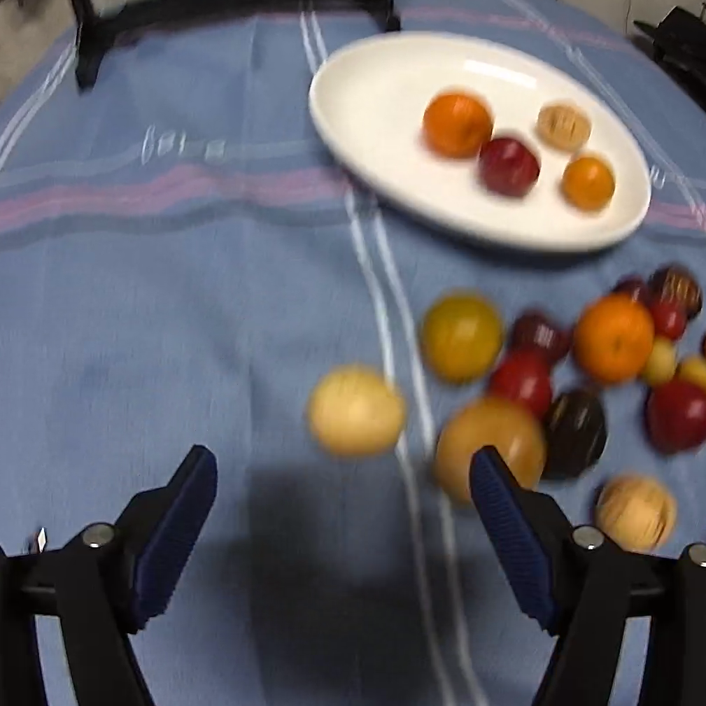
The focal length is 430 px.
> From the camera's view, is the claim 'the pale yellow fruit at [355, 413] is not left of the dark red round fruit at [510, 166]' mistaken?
yes
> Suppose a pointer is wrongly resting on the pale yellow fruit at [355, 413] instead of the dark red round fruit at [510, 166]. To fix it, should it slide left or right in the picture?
right
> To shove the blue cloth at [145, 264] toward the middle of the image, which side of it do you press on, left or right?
left
